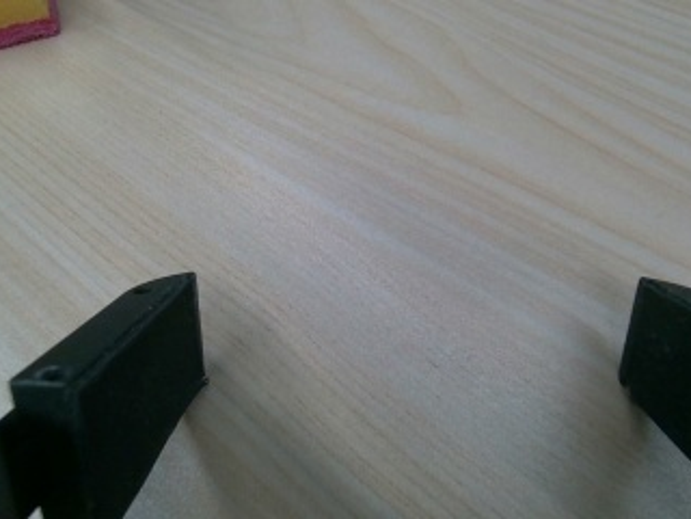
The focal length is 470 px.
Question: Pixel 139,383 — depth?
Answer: About 66 mm.

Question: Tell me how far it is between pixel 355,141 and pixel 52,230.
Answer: About 81 mm.

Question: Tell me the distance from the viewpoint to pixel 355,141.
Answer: About 130 mm.

